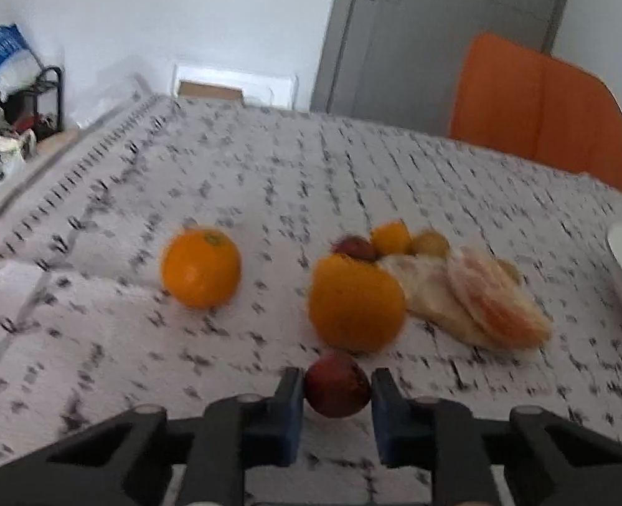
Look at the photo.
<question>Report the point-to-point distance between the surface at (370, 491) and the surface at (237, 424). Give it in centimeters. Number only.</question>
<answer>8</answer>
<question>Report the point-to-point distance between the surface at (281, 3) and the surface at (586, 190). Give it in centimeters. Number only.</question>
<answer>136</answer>
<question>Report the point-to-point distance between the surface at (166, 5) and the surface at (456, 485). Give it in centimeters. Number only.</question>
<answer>178</answer>
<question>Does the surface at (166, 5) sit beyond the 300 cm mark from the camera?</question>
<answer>no</answer>
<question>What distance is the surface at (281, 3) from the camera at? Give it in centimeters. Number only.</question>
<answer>149</answer>
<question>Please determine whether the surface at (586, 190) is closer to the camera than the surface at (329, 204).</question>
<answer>no</answer>
